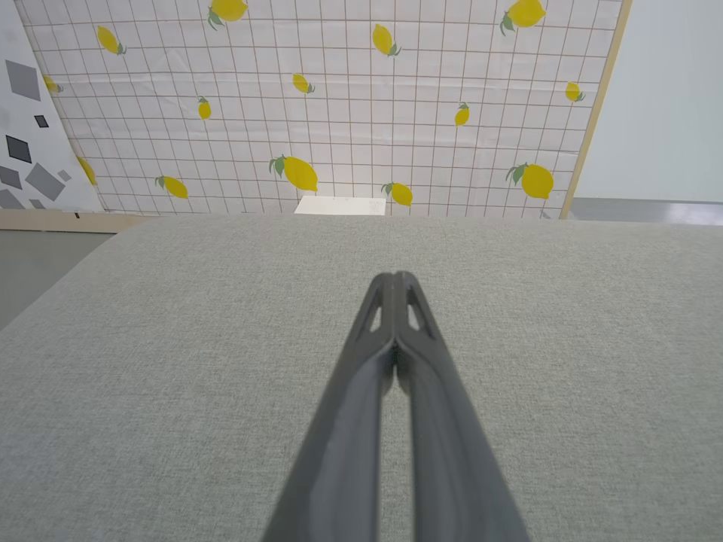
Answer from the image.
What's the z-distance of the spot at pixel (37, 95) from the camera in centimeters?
Depth: 84.6 cm.
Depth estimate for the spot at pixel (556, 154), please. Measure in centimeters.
Around 82.0 cm.
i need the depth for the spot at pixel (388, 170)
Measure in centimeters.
Its depth is about 88.5 cm.
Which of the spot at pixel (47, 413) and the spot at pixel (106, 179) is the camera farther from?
Looks like the spot at pixel (106, 179).
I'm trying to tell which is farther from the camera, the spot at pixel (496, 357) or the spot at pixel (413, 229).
It would be the spot at pixel (413, 229).
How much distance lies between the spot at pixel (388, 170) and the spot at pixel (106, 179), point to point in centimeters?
About 73.1 cm, straight-line.
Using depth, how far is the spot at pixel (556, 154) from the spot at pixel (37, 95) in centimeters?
Roughly 120.3 cm in a straight line.
